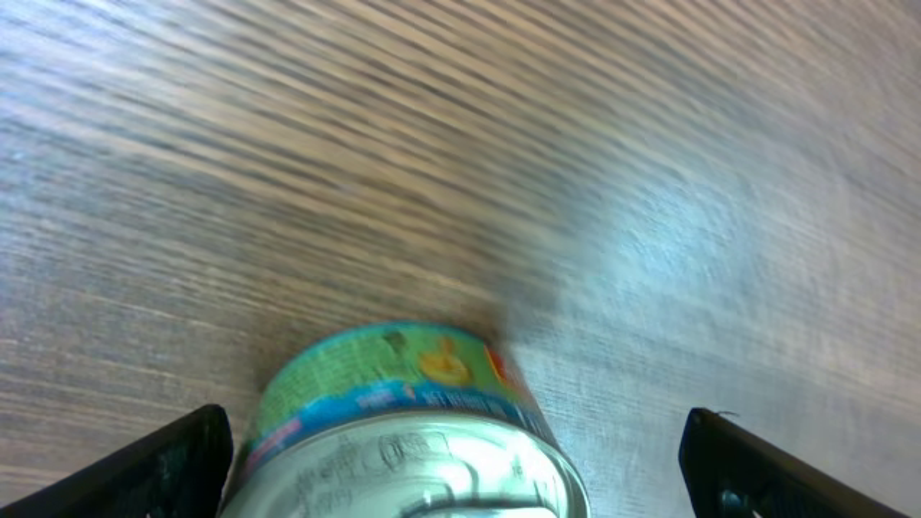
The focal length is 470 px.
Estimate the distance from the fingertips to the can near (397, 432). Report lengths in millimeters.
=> 20 mm
